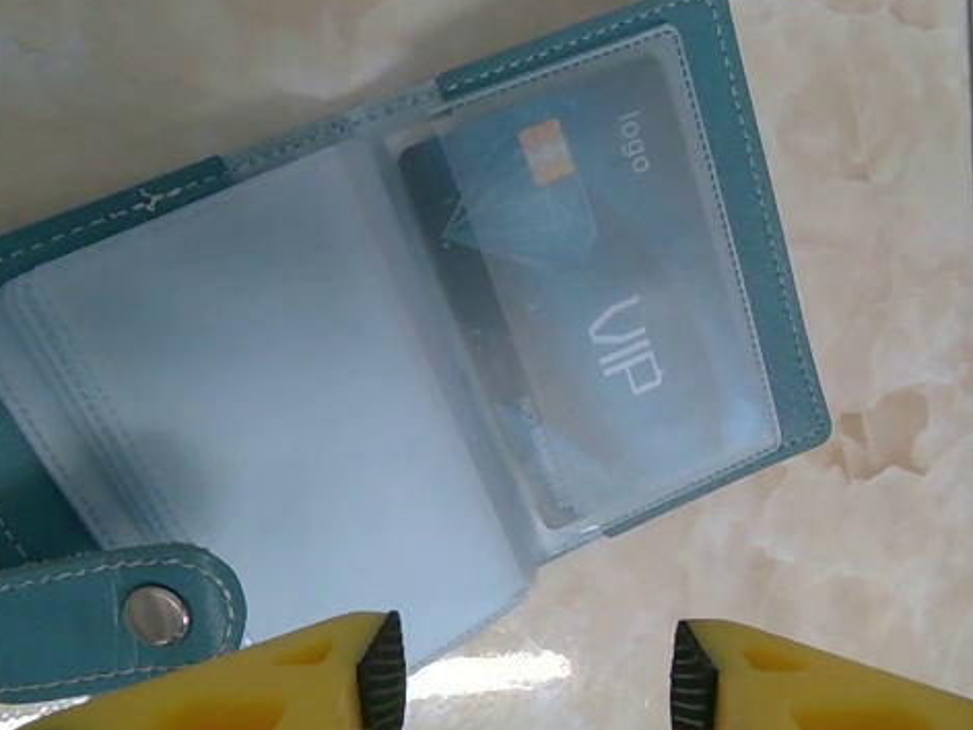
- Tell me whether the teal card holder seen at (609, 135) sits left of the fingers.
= No
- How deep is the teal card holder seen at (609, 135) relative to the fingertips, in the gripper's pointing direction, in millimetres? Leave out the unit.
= 89
